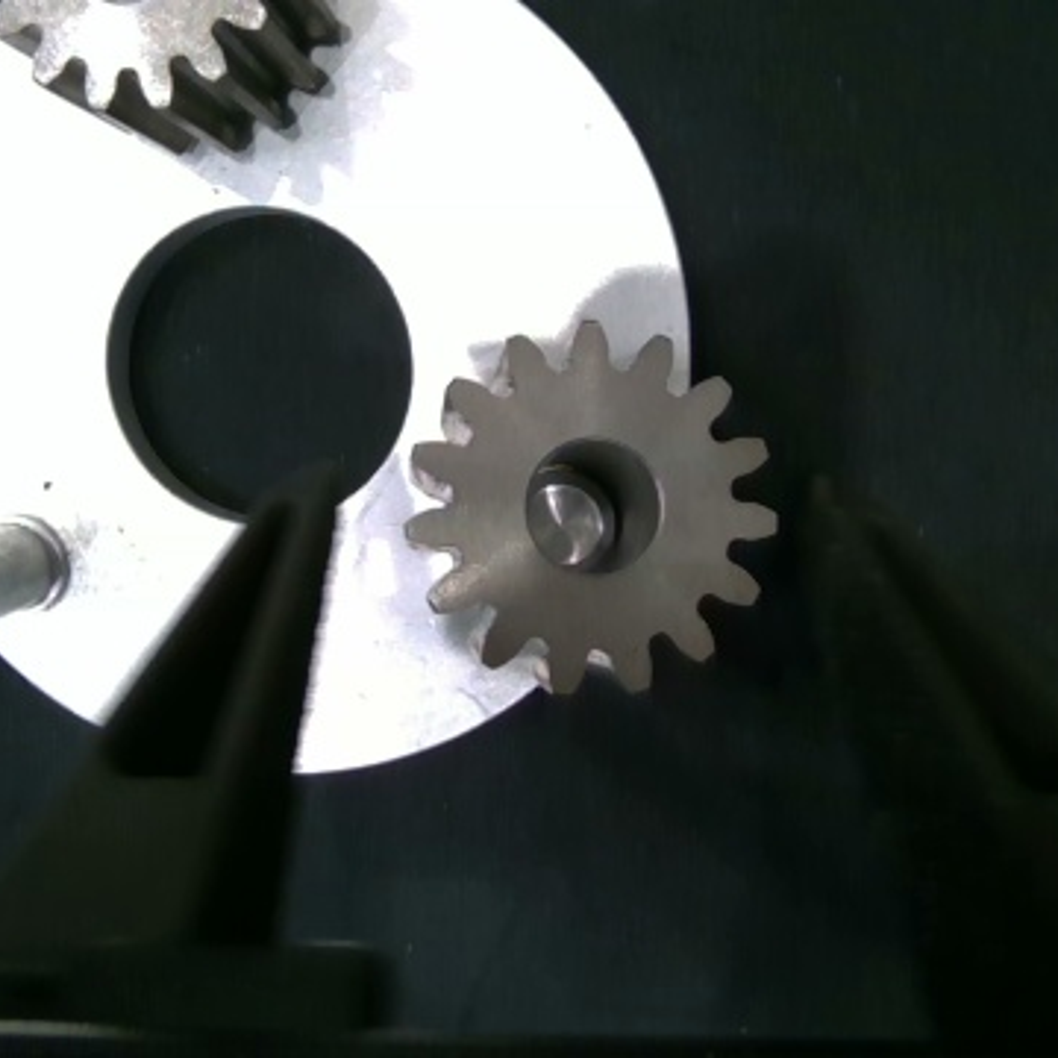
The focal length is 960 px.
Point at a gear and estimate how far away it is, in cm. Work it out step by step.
Location: (592, 518)
Endpoints: (584, 327), (597, 659)
Span in the image = sqrt((597 - 584)^2 + (659 - 327)^2) = 332 px
Physical span ≈ 4.2 cm
Depth = focal length * physical span / span in the image = 960 * 4.2 / 332 = 12.1 cm
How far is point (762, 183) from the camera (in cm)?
14.9
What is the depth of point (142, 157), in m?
0.151
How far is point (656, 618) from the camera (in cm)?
12.1
